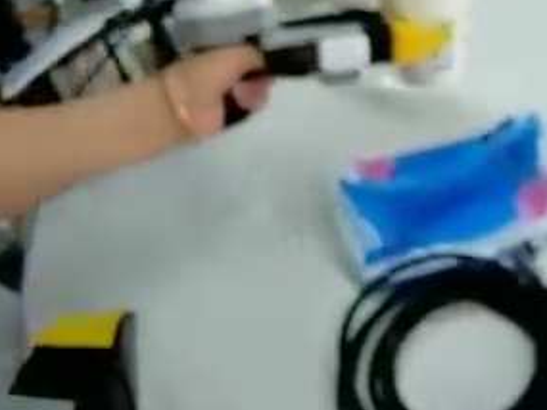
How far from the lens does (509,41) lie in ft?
1.162

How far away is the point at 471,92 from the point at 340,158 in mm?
131

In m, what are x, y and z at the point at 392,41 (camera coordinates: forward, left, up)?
(0.239, -0.075, 0.105)

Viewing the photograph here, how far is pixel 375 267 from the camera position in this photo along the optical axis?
21.3 cm

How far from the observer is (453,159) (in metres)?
0.260

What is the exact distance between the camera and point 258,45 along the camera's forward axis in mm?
243

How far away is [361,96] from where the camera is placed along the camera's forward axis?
375 millimetres

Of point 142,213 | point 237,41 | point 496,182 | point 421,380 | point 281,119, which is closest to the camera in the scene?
point 421,380

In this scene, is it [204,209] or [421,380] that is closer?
[421,380]

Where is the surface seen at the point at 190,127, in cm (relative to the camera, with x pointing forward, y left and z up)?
(25.8, 5.4, 4.9)

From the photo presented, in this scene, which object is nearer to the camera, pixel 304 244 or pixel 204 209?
pixel 304 244

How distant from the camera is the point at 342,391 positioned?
0.179m

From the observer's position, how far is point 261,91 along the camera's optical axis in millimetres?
285

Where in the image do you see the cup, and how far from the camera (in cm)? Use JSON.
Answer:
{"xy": [427, 14], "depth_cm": 24.1}

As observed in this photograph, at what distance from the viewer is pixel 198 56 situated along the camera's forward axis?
251 mm

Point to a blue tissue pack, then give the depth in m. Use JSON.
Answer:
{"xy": [455, 192], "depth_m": 0.215}

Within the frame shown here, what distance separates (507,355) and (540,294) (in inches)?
1.29

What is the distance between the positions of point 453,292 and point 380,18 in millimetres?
198

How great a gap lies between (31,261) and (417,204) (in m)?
0.392

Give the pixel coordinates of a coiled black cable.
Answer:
(450, 364)
